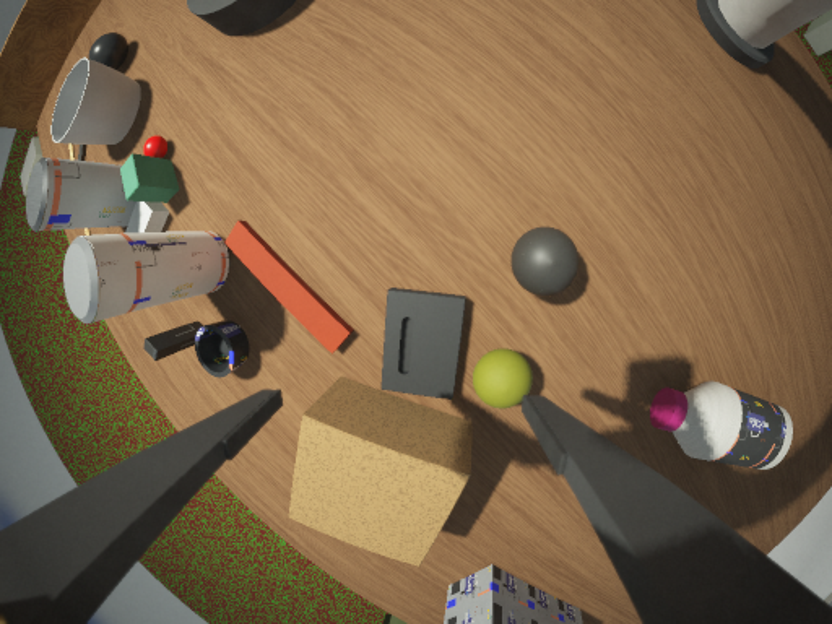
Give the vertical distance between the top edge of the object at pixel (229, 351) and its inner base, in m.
around 0.02m
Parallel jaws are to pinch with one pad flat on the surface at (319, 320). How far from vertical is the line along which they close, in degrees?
around 0°
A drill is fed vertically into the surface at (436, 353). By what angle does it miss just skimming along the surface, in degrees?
around 90°
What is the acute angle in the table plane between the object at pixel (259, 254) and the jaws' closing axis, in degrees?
around 42°
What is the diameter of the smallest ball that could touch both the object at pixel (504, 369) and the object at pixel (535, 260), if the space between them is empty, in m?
around 0.04m
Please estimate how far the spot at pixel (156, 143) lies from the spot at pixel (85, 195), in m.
around 0.08m
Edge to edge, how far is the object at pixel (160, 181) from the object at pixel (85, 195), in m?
around 0.03m
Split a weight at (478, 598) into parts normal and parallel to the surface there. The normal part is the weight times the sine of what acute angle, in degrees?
around 0°
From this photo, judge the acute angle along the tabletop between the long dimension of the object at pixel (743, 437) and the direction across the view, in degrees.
around 16°
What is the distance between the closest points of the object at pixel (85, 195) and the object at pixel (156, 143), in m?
around 0.03m
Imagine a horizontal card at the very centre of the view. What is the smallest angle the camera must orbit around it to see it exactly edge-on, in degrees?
around 75°
